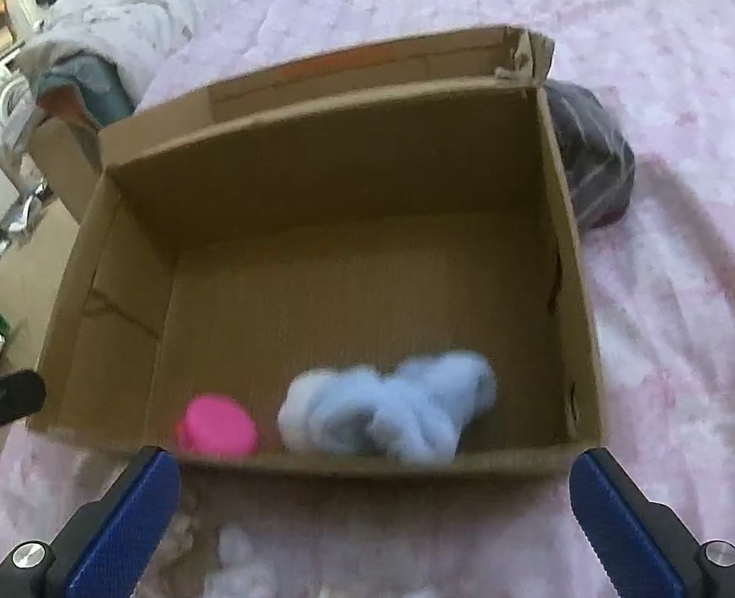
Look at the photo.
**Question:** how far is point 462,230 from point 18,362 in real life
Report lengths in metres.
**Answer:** 1.560 meters

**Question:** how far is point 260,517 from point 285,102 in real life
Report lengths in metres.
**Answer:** 0.355 meters

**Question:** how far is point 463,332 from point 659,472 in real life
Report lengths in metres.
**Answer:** 0.138 meters

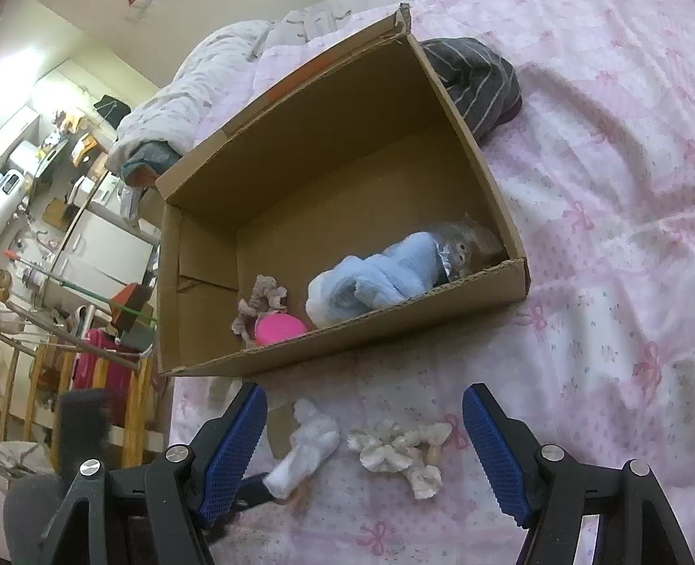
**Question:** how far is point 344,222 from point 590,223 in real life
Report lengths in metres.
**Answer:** 0.207 meters

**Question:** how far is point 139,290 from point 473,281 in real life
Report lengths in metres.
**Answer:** 1.846 meters

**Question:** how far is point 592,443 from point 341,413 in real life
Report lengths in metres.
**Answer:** 0.169 meters

